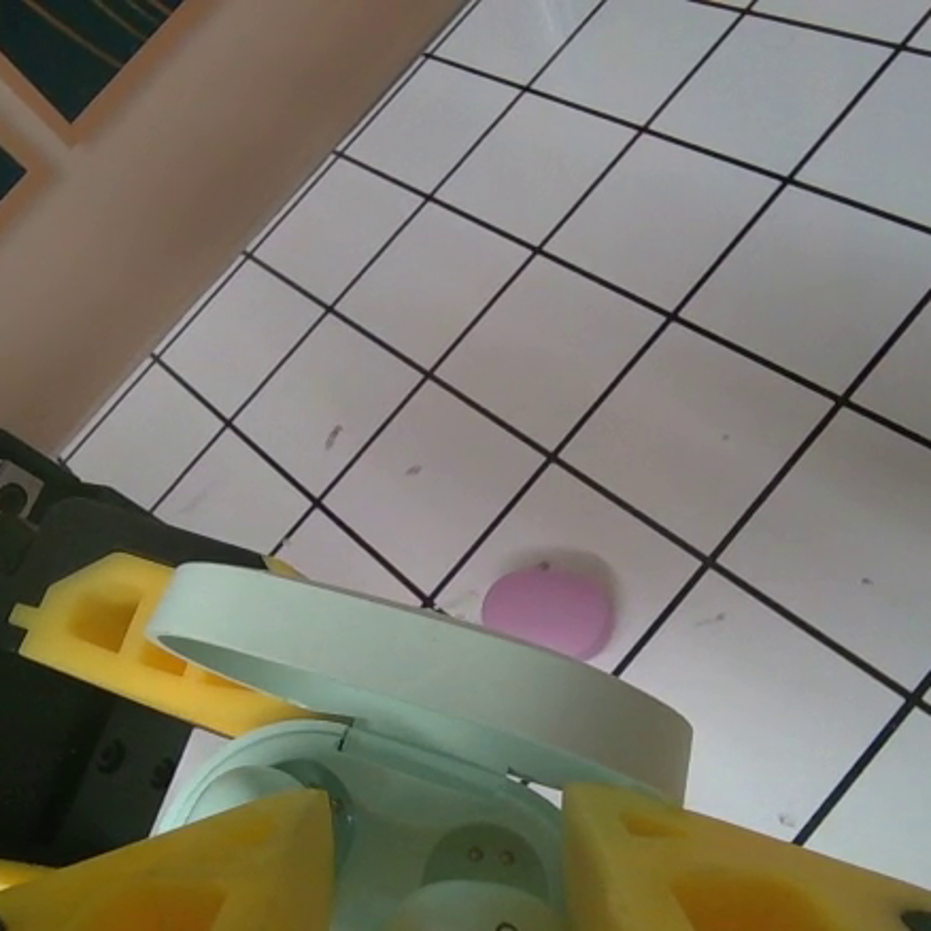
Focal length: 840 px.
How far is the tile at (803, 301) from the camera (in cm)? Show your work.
Real span ≈ 9.0 cm
Edges: (762, 351), (873, 219)
Span in the image = √((873 − 762)² + (351 − 219)²) = 172 px
Depth = focal length × real span / span in the image = 840 × 9.0 / 172 = 44.0 cm
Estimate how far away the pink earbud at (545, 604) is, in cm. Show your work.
Real span ≈ 6.4 cm
Edges: (492, 586), (613, 627)
Span in the image = √((613 − 492)² + (627 − 586)²) = 128 px
Depth = focal length × real span / span in the image = 840 × 6.4 / 128 = 42.0 cm
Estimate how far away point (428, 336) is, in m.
0.510
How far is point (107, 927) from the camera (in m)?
0.067
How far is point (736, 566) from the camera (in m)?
0.384
